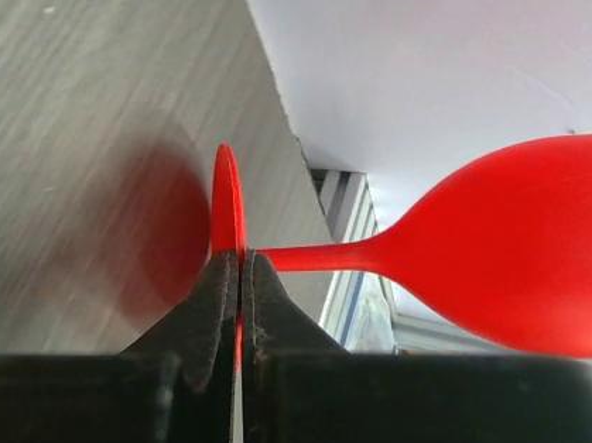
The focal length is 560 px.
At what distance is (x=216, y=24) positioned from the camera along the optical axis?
0.19 m

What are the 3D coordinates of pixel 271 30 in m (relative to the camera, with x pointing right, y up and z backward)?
(-0.013, 0.105, -0.299)

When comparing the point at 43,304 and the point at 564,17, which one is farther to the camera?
the point at 564,17

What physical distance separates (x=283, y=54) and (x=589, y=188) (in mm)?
204

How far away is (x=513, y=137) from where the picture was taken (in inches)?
13.26

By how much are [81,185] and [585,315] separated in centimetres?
13.5

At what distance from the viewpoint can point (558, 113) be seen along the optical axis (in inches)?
12.19

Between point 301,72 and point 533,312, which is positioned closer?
point 533,312

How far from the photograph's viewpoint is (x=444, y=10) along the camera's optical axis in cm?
26.7

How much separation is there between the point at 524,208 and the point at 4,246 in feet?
0.43

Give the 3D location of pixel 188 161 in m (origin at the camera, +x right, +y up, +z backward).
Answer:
(-0.037, 0.021, -0.190)

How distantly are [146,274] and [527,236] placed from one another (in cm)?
11.2

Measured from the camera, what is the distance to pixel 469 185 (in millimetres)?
162

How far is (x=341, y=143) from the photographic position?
386mm

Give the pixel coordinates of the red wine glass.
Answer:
(567,241)

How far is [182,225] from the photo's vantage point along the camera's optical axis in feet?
0.63

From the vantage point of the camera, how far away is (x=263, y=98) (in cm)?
24.0

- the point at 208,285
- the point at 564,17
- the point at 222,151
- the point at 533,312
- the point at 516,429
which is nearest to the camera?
the point at 516,429
